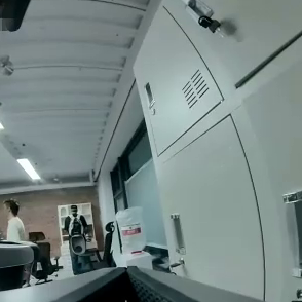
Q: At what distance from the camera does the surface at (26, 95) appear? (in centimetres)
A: Approx. 161.1 centimetres
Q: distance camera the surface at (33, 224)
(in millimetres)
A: Approx. 3314 millimetres
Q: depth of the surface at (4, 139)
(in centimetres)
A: Approx. 193.6 centimetres
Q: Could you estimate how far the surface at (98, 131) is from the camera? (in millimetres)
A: Approx. 2760 millimetres
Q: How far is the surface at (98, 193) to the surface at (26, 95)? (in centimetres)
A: Approx. 343.3 centimetres
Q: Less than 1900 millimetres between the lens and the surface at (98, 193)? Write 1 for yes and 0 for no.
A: 0
